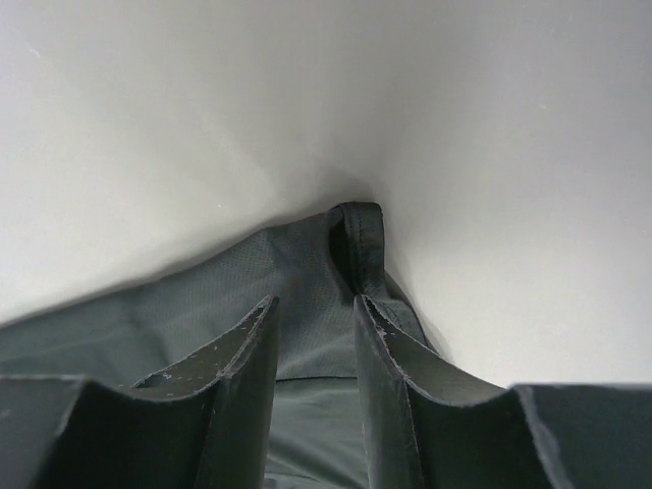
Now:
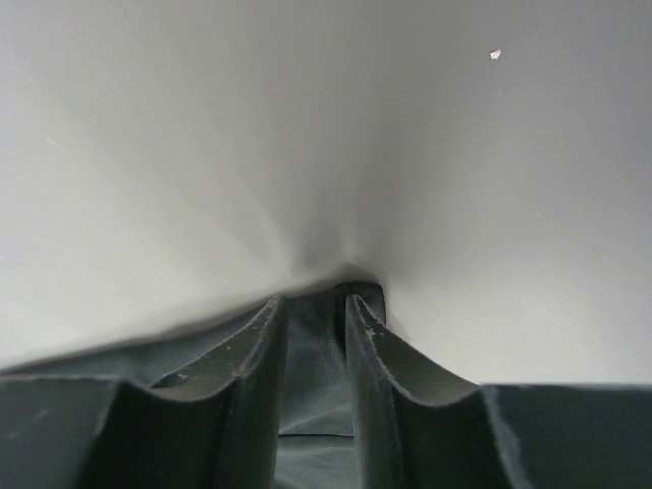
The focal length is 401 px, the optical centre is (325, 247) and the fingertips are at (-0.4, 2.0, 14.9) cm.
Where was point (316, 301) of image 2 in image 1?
[311, 226]
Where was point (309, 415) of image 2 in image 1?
[304, 350]
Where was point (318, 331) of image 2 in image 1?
[314, 258]
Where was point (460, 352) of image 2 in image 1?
[465, 291]
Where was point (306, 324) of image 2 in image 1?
[301, 251]
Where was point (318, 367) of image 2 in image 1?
[313, 292]
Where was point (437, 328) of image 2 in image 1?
[442, 261]
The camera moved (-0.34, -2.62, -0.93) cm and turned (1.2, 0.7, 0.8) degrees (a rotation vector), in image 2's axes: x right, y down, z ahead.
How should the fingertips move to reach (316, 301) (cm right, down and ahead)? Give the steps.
Match in image 1: (311, 226)
Lens distortion: small
With the camera's turn undone = (311, 226) rotated by (-1.2, -0.7, -0.8) degrees = (306, 235)
Disparity in y = 235 − 301 = -66 px
Pixels from centre = 235 − 247 = -12 px
Depth = (focal length × move down − pixels from centre × move ahead) / disparity = (401 × (-2.62) − (-12) × (-0.93)) / (-66) = (-1050.62 − 11.16) / (-66) = -1061.78 / (-66) = 16.1 cm
Right of the camera = (x − centre x) × depth / focal length = (316 − 325) × 16.1 / 401 = -0.4 cm
Down from the camera = (y − centre y) × depth / focal length = (301 − 247) × 16.1 / 401 = 2.2 cm
Offset = (right, down, depth) − fingertips = (-0.4, 2.2, 16.1) − (-0.4, 2.0, 14.9) = (0.0, 0.2, 1.2) cm
Between the fingers? maybe
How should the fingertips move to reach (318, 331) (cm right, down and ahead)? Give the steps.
Match in image 1: (314, 258)
Lens distortion: small
With the camera's turn undone = (314, 258) rotated by (-1.2, -0.7, -0.8) degrees = (309, 267)
Disparity in y = 267 − 331 = -64 px
Pixels from centre = 267 − 247 = 20 px
Depth = (focal length × move down − pixels from centre × move ahead) / disparity = (401 × (-2.62) − 20 × (-0.93)) / (-64) = (-1050.62 − (-18.6)) / (-64) = -1032.02 / (-64) = 16.1 cm
Right of the camera = (x − centre x) × depth / focal length = (318 − 325) × 16.1 / 401 = -0.3 cm
Down from the camera = (y − centre y) × depth / focal length = (331 − 247) × 16.1 / 401 = 3.4 cm
Offset = (right, down, depth) − fingertips = (-0.3, 3.4, 16.1) − (-0.4, 2.0, 14.9) = (0.1, 1.4, 1.2) cm
Between the fingers? maybe
